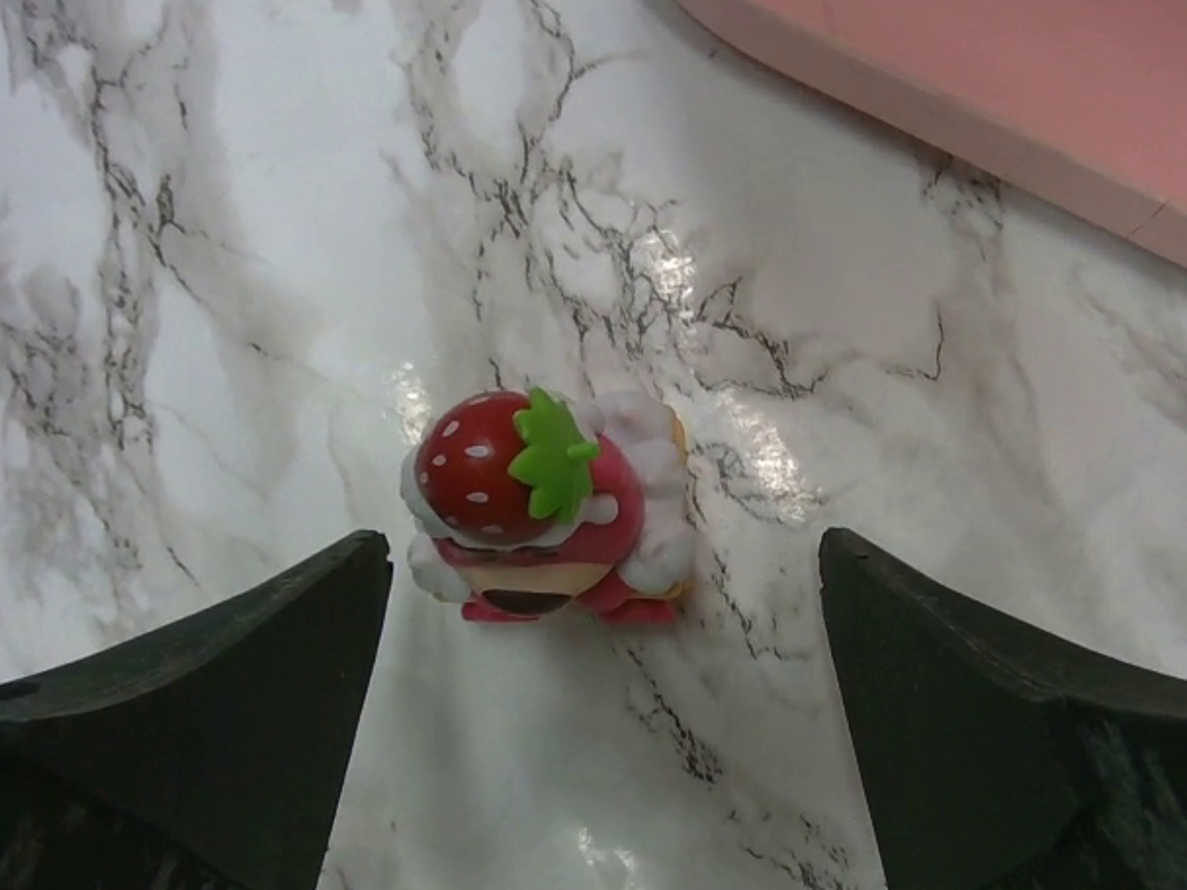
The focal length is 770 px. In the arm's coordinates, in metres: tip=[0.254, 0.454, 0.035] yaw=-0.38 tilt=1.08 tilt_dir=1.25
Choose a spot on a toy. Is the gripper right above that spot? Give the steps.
Toy: at (544, 501)
Spot straight below the gripper: (599, 549)
Gap right in the image ≈ 0.001 m
Gap up in the image ≈ 0.003 m
Image right, in the arm's axes = (cos(yaw), sin(yaw)) = (cos(-0.38), sin(-0.38)) = (0.929, -0.371)
Image up, in the arm's axes = (-sin(yaw), cos(yaw)) = (0.371, 0.929)
Move = gap right * image right + gap up * image up = 0.001 * (0.929, -0.371) + 0.003 * (0.371, 0.929) = (0.002, 0.002) m
New position = tip + move = (0.254, 0.454) + (0.002, 0.002) = (0.256, 0.456) m
Distance to move = sqrt(0.002^2 + 0.002^2) = 0.003 m
Lined up (within 0.02 m)? 0.003 < 0.02, so yes
